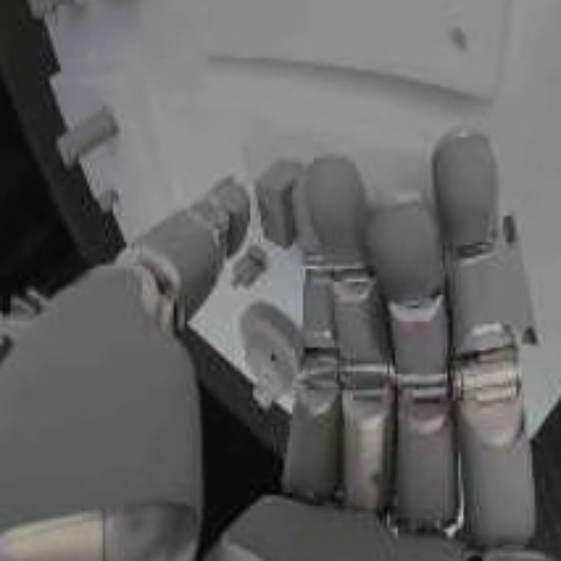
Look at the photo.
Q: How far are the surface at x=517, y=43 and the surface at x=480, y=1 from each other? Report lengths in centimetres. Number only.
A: 1.5
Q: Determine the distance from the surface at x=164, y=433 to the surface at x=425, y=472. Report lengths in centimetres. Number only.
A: 6.5
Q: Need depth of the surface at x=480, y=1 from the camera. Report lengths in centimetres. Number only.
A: 6.6
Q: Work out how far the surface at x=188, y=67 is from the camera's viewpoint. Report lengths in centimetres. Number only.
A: 15.2
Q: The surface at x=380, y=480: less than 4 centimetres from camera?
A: No.
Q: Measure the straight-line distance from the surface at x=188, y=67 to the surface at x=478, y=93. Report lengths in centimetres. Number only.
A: 12.6
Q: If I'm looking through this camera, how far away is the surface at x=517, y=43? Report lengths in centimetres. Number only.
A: 7.1
